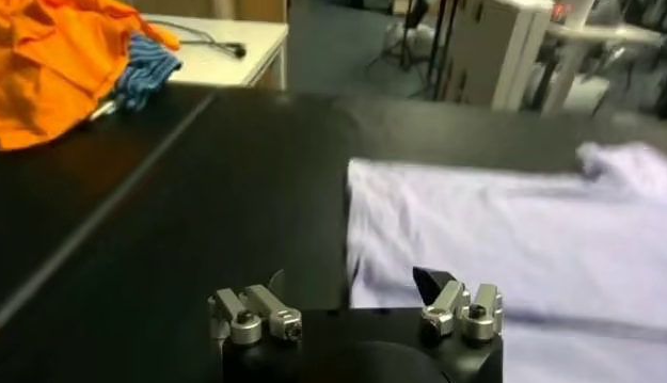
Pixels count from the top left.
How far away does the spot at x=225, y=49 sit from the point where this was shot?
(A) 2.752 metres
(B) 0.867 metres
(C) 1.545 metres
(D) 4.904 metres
(B) 0.867 metres
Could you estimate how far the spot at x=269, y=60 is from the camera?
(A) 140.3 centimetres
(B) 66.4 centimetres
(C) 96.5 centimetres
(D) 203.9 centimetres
(C) 96.5 centimetres
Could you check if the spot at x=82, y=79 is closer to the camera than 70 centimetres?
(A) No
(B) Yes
(B) Yes
